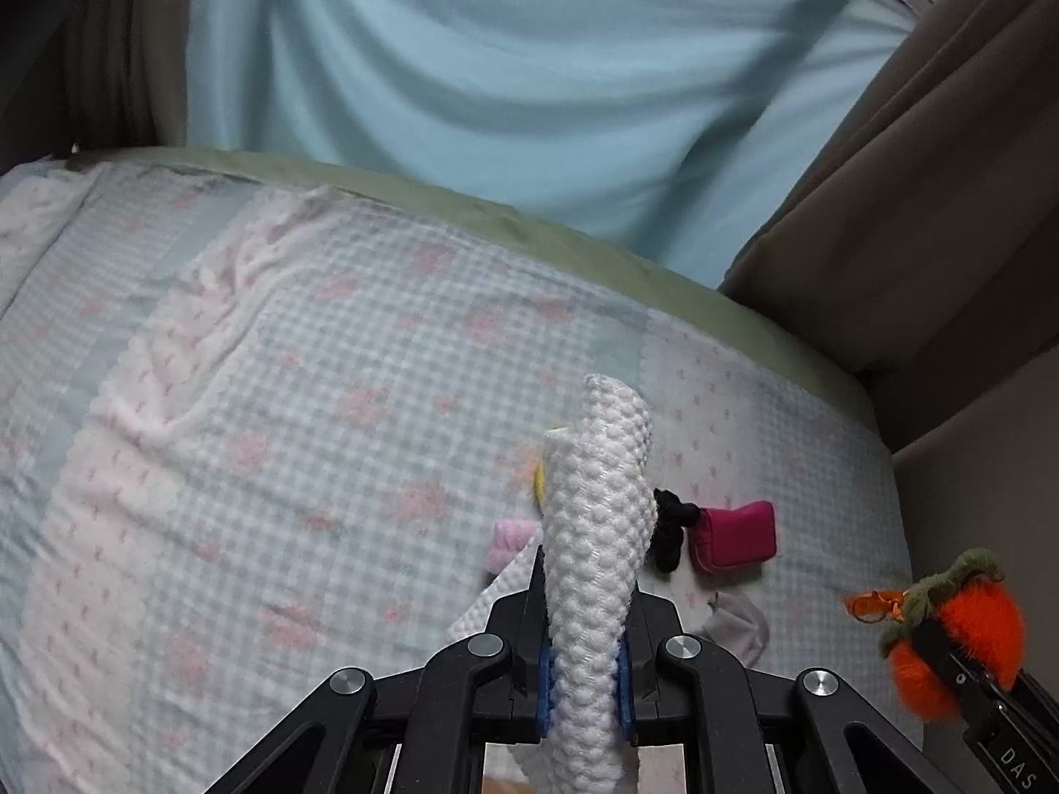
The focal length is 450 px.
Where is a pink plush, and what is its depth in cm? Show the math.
Location: (509, 538)
Edges: (486, 566), (519, 519)
Span in pixels = √((519 − 486)² + (566 − 519)²) = 57 px
Real span ≈ 4.7 cm
Depth = focal length × real span ÷ span in pixels = 450 × 4.7 ÷ 57 = 37.1 cm
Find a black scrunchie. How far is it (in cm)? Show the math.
Location: (675, 515)
Edges: (671, 571), (677, 496)
Span in pixels = √((677 − 671)² + (571 − 496)²) = 75 px
Real span ≈ 7.0 cm
Depth = focal length × real span ÷ span in pixels = 450 × 7.0 ÷ 75 = 42.0 cm
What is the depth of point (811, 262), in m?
0.583
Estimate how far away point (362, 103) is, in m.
0.558
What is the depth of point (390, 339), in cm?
39.6
